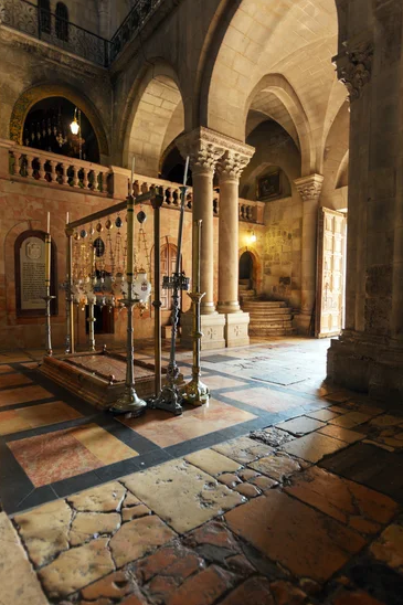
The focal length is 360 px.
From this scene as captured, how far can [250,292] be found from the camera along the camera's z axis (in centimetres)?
1431

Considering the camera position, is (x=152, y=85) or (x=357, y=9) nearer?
(x=357, y=9)

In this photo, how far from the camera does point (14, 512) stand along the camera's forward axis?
6.75 ft

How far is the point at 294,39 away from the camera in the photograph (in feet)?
29.3

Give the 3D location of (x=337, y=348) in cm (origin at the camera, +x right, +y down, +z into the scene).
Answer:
(192, 65, 504)

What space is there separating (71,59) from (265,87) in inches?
235

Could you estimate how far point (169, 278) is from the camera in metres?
4.00

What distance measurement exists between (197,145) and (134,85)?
4.14 meters

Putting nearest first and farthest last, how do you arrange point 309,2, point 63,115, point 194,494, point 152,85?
point 194,494
point 309,2
point 152,85
point 63,115

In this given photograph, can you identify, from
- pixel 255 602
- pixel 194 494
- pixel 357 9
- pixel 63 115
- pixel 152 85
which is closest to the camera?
pixel 255 602

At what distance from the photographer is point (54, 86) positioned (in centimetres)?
1102

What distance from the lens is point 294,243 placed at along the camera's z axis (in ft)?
42.5

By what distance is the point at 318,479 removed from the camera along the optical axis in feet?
8.15

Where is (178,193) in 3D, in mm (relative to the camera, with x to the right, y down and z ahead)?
(-757, -3535, 11743)

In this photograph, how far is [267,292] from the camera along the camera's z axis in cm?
1395

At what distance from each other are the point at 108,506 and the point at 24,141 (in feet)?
48.3

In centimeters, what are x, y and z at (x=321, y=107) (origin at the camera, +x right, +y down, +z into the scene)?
(371, -599, 1119)

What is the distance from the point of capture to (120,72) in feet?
37.7

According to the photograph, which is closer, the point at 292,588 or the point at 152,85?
the point at 292,588

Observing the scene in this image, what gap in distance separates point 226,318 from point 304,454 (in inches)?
241

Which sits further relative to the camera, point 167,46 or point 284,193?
point 284,193

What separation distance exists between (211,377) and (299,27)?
28.0 ft

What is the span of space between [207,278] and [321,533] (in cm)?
718
